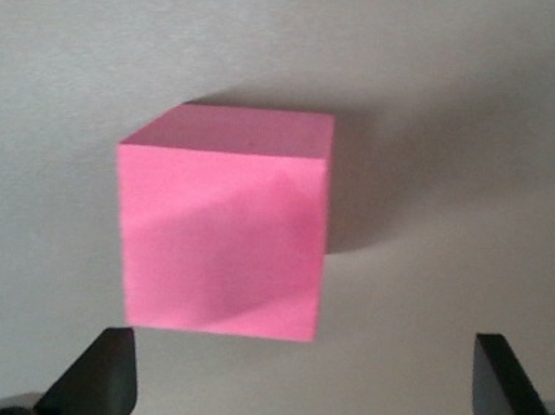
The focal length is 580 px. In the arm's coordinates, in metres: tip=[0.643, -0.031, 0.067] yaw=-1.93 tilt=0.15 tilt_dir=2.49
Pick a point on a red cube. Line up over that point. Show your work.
Red cube: at (224, 223)
Where the gripper would land: (310, 336)
Error right in the image ≈ -0.024 m
Error up in the image ≈ 0.037 m
Image right, in the arm's axes = (cos(yaw), sin(yaw)) = (cos(-1.93), sin(-1.93)) = (-0.352, -0.936)
Image up, in the arm's axes = (-sin(yaw), cos(yaw)) = (0.936, -0.352)
Move = error right × image right + error up × image up = -0.024 × (-0.352, -0.936) + 0.037 × (0.936, -0.352) = (0.043, 0.009) m
New position = tip + move = (0.643, -0.031) + (0.043, 0.009) = (0.686, -0.022) m
Distance to move = √(0.043² + 0.009²) = 0.044 m
Already lined up (within 0.02 m)? 0.044 ≥ 0.02, so no
